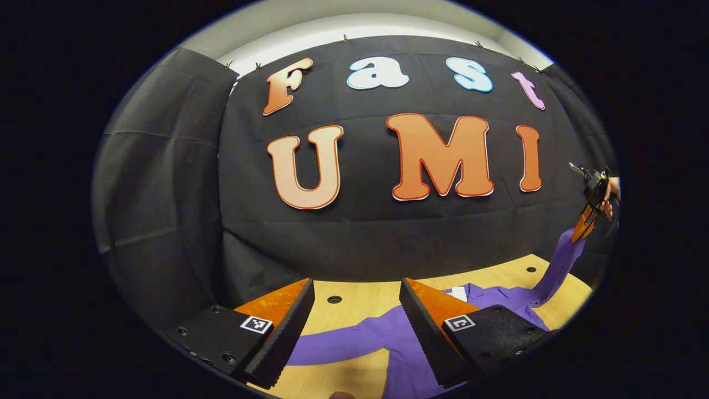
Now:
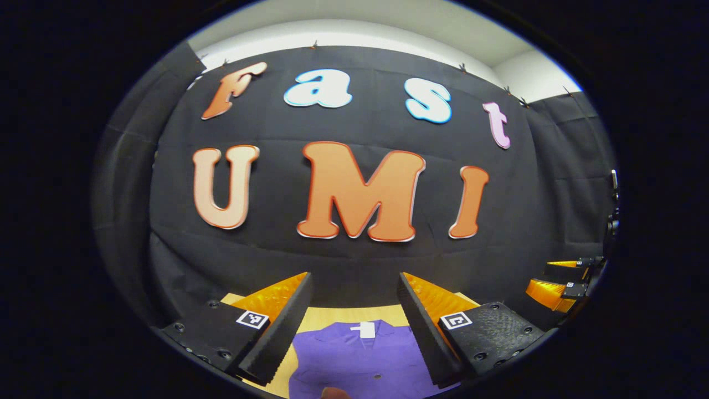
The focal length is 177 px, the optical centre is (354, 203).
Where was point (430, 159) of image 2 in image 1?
[491, 121]
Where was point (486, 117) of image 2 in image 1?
[518, 84]
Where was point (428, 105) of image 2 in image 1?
[472, 78]
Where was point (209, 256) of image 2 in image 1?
[297, 237]
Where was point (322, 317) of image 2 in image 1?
hidden
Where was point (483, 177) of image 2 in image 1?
[535, 134]
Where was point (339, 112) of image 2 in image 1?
[404, 90]
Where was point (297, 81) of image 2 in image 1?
[351, 69]
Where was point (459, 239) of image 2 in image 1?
[529, 193]
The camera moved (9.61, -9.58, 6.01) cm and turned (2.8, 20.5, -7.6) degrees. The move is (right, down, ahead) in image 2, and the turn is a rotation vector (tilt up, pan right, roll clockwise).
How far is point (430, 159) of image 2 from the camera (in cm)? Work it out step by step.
Same point in image 1: (491, 121)
Lens distortion: too large to triangulate
Depth ≈ 58.0 cm
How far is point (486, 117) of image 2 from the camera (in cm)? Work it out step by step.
Same point in image 1: (518, 84)
Lens distortion: too large to triangulate
Depth ≈ 61.3 cm
